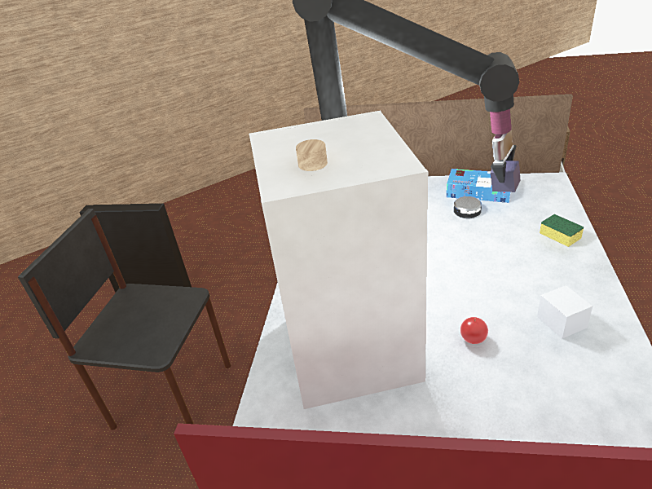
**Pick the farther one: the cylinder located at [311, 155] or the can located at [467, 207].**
can

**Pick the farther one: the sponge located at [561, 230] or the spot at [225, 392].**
spot at [225, 392]

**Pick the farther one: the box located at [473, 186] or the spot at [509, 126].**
box located at [473, 186]

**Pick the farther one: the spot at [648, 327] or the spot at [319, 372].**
spot at [648, 327]

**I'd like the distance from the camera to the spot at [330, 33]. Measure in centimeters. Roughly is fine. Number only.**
112

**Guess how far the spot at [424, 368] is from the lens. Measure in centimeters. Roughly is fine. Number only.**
111

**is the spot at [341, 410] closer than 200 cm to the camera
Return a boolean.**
True

